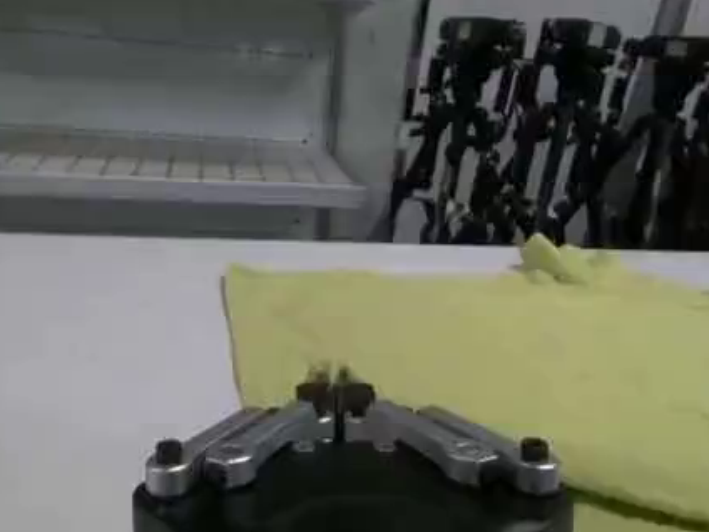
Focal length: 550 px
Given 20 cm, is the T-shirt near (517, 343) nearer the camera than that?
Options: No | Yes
No
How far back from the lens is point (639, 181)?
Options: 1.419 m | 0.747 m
1.419 m
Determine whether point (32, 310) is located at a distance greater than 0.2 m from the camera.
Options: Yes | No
Yes
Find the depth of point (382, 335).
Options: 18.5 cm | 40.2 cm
40.2 cm
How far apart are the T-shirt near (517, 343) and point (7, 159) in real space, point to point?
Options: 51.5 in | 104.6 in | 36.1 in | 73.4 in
36.1 in
